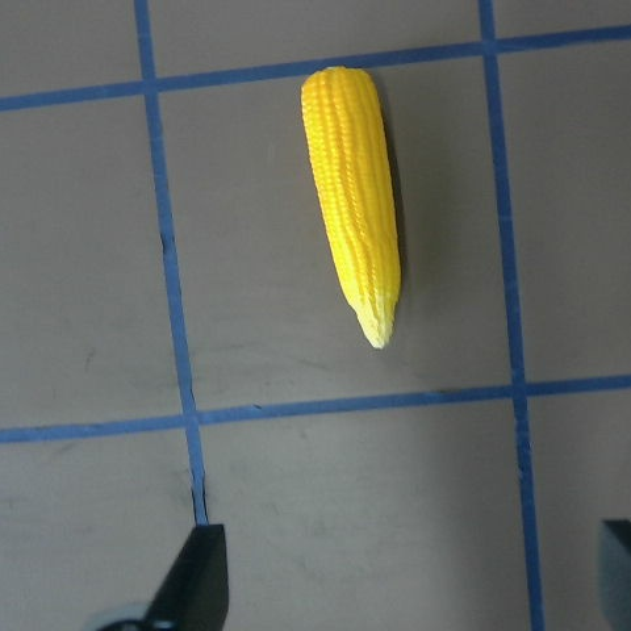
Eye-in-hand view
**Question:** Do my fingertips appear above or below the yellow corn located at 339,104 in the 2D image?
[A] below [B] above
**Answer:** [A]

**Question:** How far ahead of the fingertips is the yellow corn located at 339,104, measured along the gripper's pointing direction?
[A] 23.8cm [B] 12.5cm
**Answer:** [A]

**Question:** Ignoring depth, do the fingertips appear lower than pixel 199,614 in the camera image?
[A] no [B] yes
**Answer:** [A]

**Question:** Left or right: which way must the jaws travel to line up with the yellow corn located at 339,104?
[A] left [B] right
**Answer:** [A]

